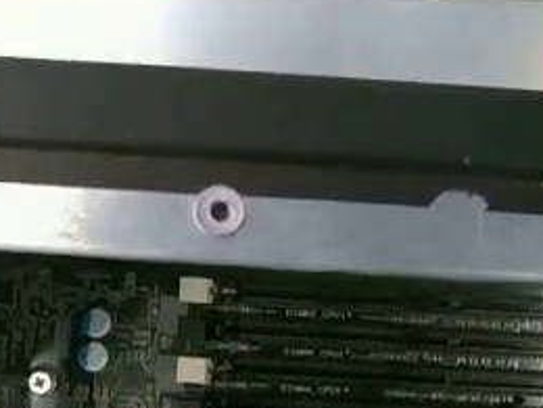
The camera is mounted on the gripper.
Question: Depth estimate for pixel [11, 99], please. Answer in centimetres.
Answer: 7.8 centimetres

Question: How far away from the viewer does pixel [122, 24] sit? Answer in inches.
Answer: 10.1 inches

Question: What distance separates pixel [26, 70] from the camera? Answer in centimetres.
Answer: 7.9 centimetres

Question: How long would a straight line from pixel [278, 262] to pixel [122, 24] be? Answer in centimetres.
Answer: 19.3 centimetres

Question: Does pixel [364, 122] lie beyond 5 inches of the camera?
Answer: no

